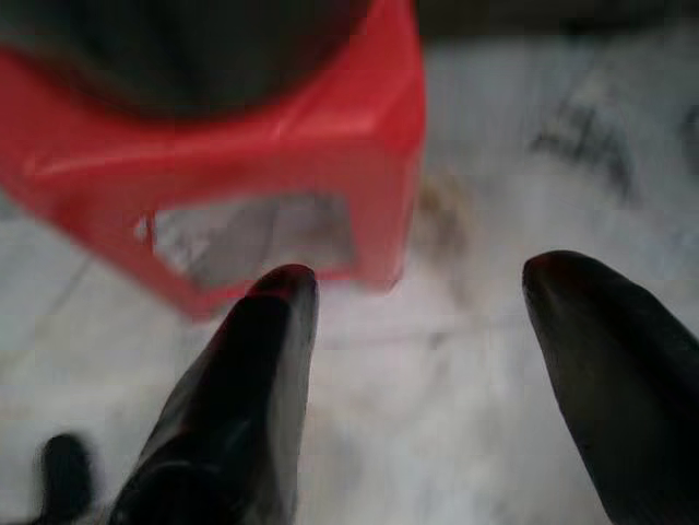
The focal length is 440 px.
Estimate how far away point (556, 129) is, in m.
0.83
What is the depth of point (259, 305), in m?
0.07
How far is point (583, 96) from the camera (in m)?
0.85
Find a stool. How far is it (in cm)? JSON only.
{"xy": [105, 174], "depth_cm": 25.6}
